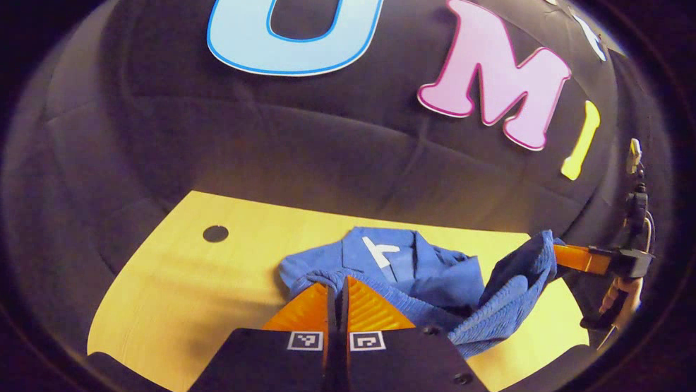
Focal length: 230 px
- Has the blue garment @ (421,284) got more than 20 centimetres of space between it and the camera?
Options: Yes | No
- Yes
- Let me check the distance from the table @ (181,284) to the blue garment @ (421,284).
Options: 22.5 centimetres | 44.6 centimetres
- 44.6 centimetres
- Work out how far the table @ (181,284) is from the camera's viewpoint.
Options: 28.7 centimetres | 60.6 centimetres | 87.9 centimetres | 41.7 centimetres
- 28.7 centimetres
